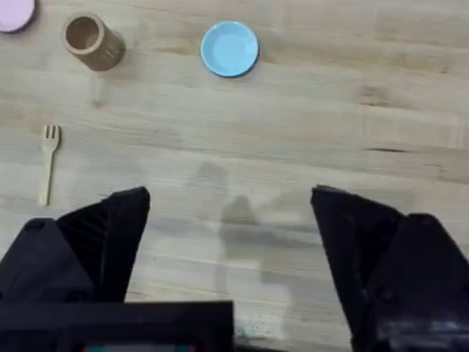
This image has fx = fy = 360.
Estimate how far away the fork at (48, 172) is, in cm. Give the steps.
Real size ~ 11.2 cm
Edge pixels: (47, 205), (51, 126)
Size in pixels = sqrt((51 - 47)**2 + (205 - 126)**2) = 79 px
Distance from the camera = focal length * real size / size in pixels = 360 * 11.2 / 79 = 51.0 cm
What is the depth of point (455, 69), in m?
0.48
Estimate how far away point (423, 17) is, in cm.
49.0
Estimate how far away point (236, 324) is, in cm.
46.8
